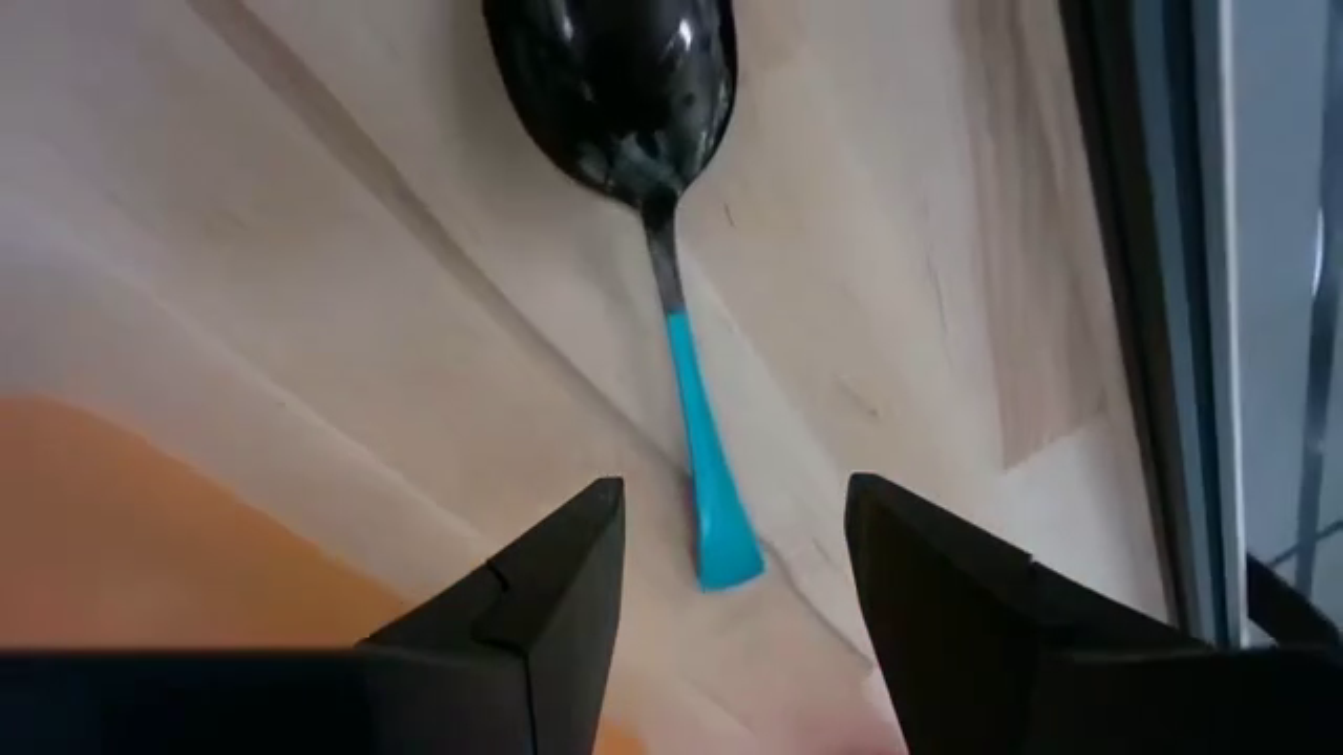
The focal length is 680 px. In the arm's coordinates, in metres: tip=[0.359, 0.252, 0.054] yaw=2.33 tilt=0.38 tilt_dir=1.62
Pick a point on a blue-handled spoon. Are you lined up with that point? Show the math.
Blue-handled spoon: pixel (668, 233)
Where the gripper would land: (637, 312)
Offset right in the image ≈ 0.005 m
Offset up in the image ≈ 0.023 m
Image right, in the arm's axes = (cos(yaw), sin(yaw)) = (cos(2.33), sin(2.33)) = (-0.688, 0.725)
Image up, in the arm's axes = (-sin(yaw), cos(yaw)) = (-0.725, -0.688)
Move = offset right × image right + offset up × image up = 0.005 × (-0.688, 0.725) + 0.023 × (-0.725, -0.688) = (-0.020, -0.012) m
Goal = tip + move = (0.359, 0.252) + (-0.020, -0.012) = (0.339, 0.240) m
Distance to move = √((-0.020)² + (-0.012)²) = 0.023 m
Lined up (within 0.02 m)? 0.023 ≥ 0.02, so no
